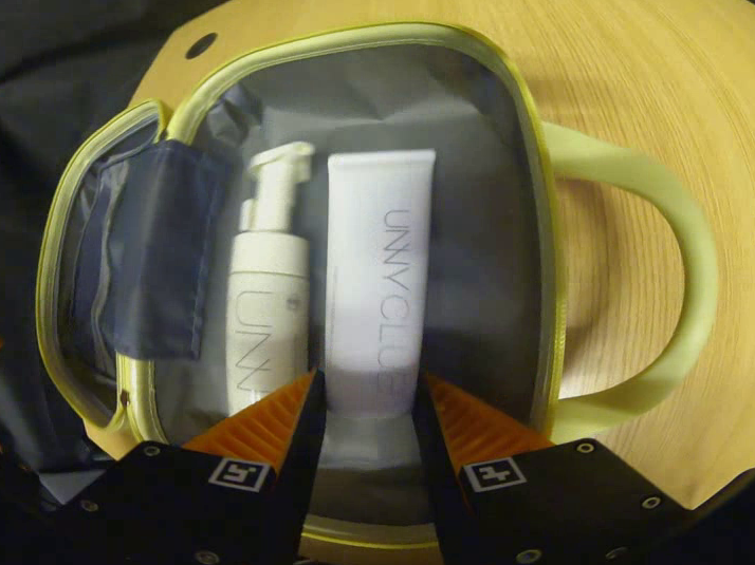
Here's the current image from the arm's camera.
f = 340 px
Say which is more distant from the camera: the white pump bottle at x=269, y=259 or the white tube at x=376, y=180.

The white pump bottle.

I'm wondering whether the white tube at x=376, y=180 is less wide than 2 in. Answer yes or no.

Yes.

